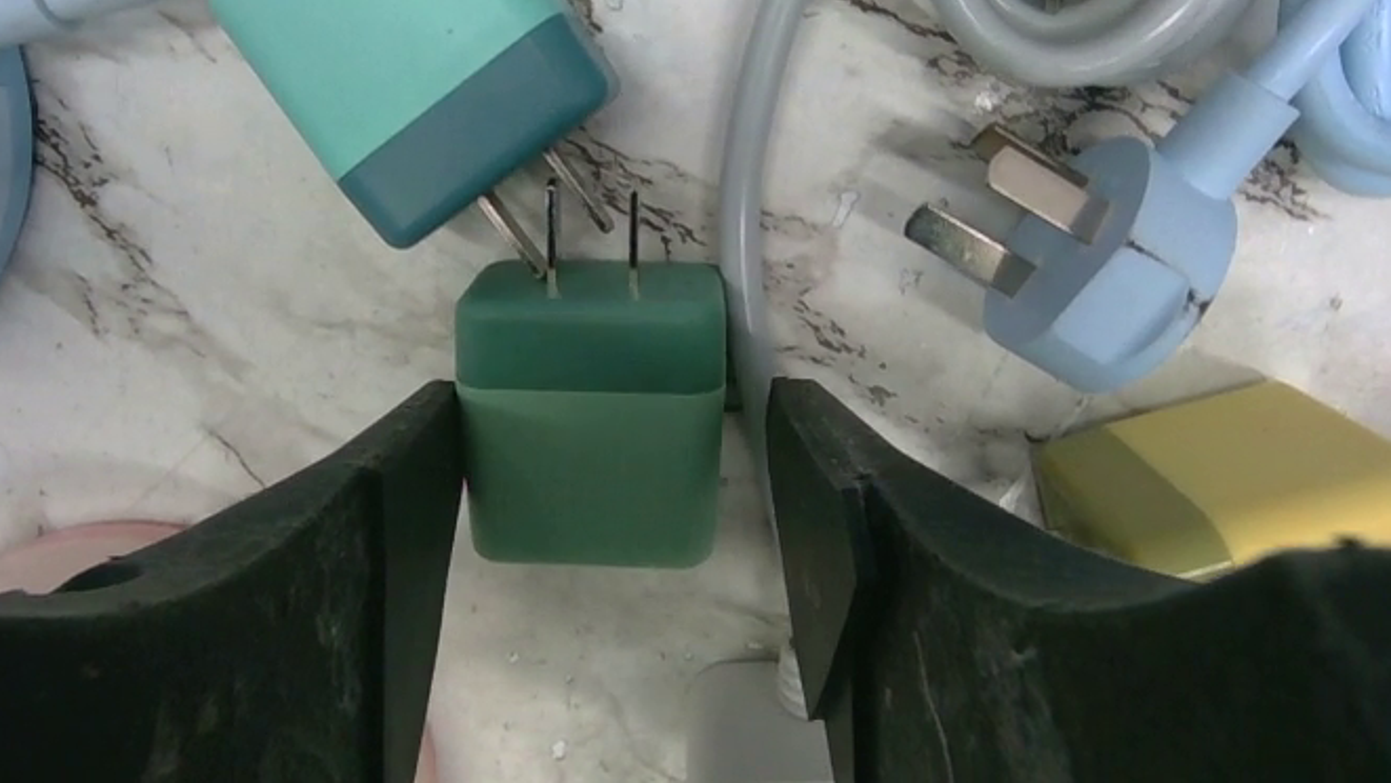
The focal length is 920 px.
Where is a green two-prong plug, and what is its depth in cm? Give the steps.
Pixel: (590, 342)
Opposite edges: (457, 371), (725, 379)
Apparent span = √((725 − 457)² + (379 − 371)²) = 268 px
Actual span ≈ 4.0 cm
Depth = focal length × actual span / apparent span = 920 × 4.0 / 268 = 13.7 cm
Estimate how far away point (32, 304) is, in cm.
16.4
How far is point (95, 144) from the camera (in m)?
0.16
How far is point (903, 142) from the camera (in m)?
0.15
